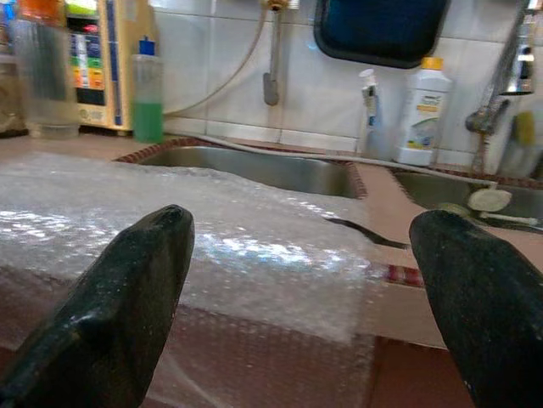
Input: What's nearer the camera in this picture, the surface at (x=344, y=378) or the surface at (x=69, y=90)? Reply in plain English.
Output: Between the surface at (x=344, y=378) and the surface at (x=69, y=90), the one closer to the camera is the surface at (x=344, y=378).
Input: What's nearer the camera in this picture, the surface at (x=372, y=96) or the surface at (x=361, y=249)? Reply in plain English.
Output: Between the surface at (x=372, y=96) and the surface at (x=361, y=249), the one closer to the camera is the surface at (x=361, y=249).
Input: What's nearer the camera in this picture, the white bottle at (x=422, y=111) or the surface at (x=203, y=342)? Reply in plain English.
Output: Between the white bottle at (x=422, y=111) and the surface at (x=203, y=342), the one closer to the camera is the surface at (x=203, y=342).
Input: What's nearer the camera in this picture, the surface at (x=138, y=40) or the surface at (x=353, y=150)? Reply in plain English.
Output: Between the surface at (x=138, y=40) and the surface at (x=353, y=150), the one closer to the camera is the surface at (x=138, y=40).
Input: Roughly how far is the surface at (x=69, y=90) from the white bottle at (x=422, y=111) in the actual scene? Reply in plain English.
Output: The segment joining the surface at (x=69, y=90) and the white bottle at (x=422, y=111) has a length of 720 millimeters.
